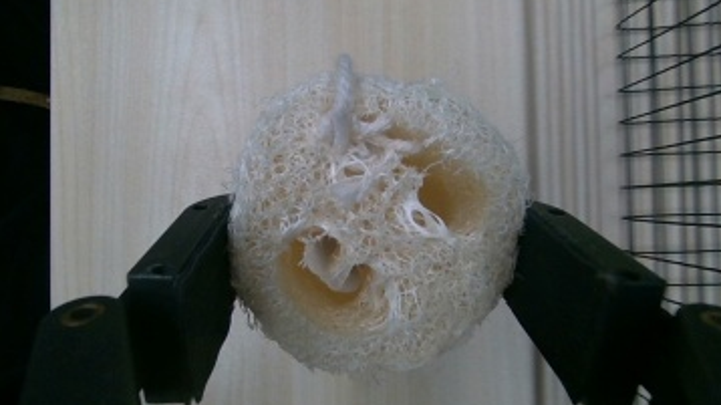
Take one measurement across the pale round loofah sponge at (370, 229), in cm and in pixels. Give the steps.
True span: about 4.9 cm
Endpoints: (332, 372), (410, 86)
Span in the image = sqrt((410 - 332)^2 + (372 - 86)^2) = 296 px
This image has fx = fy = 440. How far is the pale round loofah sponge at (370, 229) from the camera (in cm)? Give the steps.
Depth = focal length * true span / span in the image = 440 * 4.9 / 296 = 7.3 cm
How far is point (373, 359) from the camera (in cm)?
7.3
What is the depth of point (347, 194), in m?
0.07
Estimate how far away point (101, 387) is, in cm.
4.9
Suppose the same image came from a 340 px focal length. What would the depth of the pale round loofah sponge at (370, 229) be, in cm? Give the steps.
Depth = focal length * true span / span in the image = 340 * 4.9 / 296 = 5.6 cm
